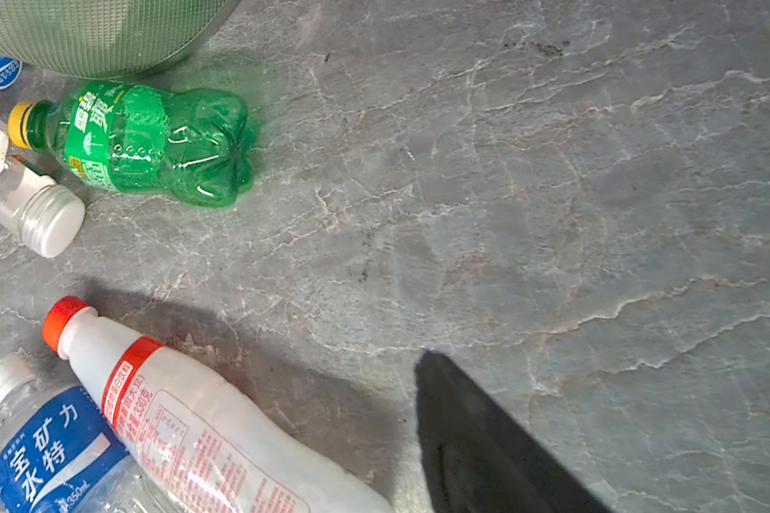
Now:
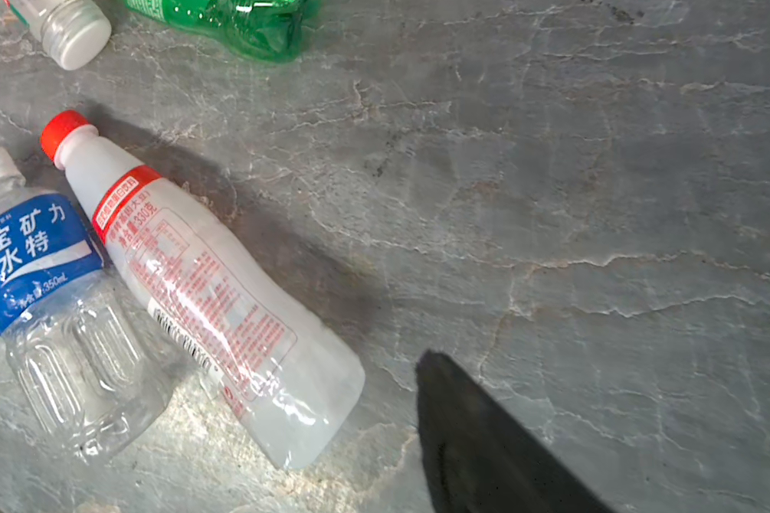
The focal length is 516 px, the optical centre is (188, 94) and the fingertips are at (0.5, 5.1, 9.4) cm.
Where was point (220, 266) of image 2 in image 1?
[222, 443]
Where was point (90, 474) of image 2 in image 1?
out of view
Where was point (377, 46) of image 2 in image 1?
[326, 148]
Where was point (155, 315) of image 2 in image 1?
[177, 505]
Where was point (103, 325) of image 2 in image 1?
out of view
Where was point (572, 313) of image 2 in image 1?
[600, 378]
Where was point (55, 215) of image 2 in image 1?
[67, 417]
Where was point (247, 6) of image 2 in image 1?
[184, 164]
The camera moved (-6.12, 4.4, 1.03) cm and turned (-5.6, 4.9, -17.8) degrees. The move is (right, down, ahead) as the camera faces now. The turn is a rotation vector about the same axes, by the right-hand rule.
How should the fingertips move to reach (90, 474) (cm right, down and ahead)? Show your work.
In image 1: out of view, so can't triangulate
Estimated depth ~ 28.9 cm
Right of the camera ~ -5.5 cm
Down from the camera ~ 19.9 cm
From the fingertips = (right, down, depth) - fingertips = (-5.5, 19.9, 28.9) - (0.5, 5.1, 9.4) = (-6.0, 14.8, 19.5) cm
Would the fingertips close on that exact spot? no
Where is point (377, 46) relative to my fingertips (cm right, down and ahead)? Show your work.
In image 1: (326, 148)
Lens distortion: small
Without the rotation = (326, 148) rotated by (5.6, -4.9, 17.8) degrees = (265, 129)
Parallax in x = 265 - 377 = -112 px
Pixels from centre = 265 - 188 = 77 px
Depth = (focal length * move right - pixels from centre * move ahead) / parallax = (516 * (-6.12) - 77 * 1.03) / (-112) = (-3157.92 - 79.31) / (-112) = -3237.23 / (-112) = 28.9 cm
Right of the camera ~ 10.6 cm
Down from the camera ~ -2.5 cm
From the fingertips = (right, down, depth) - fingertips = (10.6, -2.5, 28.9) - (0.5, 5.1, 9.4) = (10.1, -7.6, 19.5) cm
Would the fingertips close on that exact spot? no
